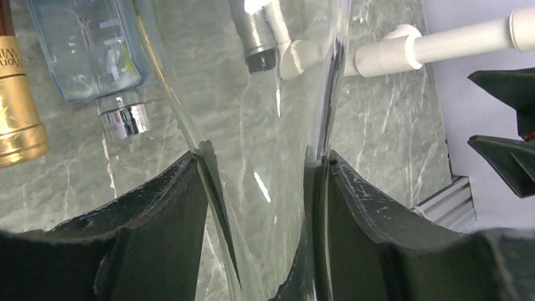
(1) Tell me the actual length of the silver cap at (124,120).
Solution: 3.2 centimetres
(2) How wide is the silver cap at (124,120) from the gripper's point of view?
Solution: 2.2 centimetres
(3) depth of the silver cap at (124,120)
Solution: 27.7 centimetres
